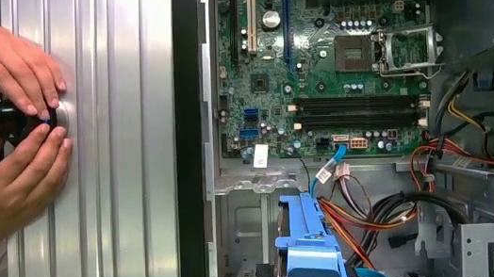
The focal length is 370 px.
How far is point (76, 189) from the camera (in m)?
0.459
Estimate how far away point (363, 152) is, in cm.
43.6
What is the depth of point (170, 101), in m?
0.457
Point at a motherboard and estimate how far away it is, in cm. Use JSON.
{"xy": [328, 46], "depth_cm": 43.6}
